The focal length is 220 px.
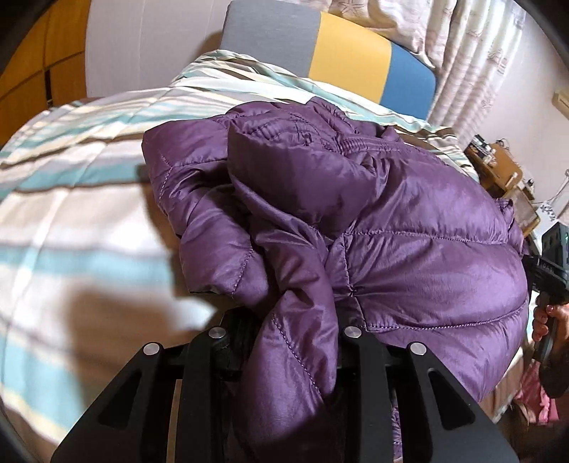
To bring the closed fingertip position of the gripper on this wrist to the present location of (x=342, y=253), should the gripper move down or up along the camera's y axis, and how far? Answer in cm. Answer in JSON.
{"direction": "up", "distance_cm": 2.6}

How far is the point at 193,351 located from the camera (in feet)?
0.212

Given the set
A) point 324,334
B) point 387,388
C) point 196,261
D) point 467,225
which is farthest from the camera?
point 467,225

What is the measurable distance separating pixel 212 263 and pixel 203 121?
0.429 feet

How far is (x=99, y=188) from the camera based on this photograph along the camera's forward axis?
0.145 metres

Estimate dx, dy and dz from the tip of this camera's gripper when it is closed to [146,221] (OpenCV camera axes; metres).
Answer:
(-0.101, -0.047, 0.007)

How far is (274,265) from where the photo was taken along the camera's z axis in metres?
0.099

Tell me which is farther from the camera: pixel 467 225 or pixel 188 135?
pixel 188 135

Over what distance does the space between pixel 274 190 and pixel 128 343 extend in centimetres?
11.6

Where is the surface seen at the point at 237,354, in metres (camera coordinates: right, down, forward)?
(-0.018, 0.043, 0.073)

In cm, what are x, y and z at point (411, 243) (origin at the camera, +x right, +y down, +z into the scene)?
(7.7, 0.3, 11.9)

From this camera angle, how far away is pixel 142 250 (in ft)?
0.408

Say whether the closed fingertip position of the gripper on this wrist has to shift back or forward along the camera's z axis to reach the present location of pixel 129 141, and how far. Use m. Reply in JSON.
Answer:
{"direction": "forward", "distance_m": 0.061}

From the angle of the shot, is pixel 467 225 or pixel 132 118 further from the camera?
pixel 132 118

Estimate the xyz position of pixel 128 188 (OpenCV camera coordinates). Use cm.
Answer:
(-13.6, -4.3, 15.2)

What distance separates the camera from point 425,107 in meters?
0.891

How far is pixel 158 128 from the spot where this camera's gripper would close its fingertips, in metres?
0.169

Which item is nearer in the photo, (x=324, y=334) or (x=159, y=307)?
(x=324, y=334)

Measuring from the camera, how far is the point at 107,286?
102mm

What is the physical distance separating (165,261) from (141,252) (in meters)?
0.021

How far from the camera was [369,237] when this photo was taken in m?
0.124

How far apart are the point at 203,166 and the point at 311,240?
8.2 cm

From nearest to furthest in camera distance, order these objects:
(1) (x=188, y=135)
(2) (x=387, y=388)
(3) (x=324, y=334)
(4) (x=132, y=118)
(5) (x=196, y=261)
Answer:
(2) (x=387, y=388), (3) (x=324, y=334), (5) (x=196, y=261), (1) (x=188, y=135), (4) (x=132, y=118)

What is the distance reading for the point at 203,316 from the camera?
0.368 feet

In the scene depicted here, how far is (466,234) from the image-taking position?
0.398ft

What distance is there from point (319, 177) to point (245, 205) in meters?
0.041

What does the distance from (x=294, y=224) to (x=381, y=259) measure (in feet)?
0.184
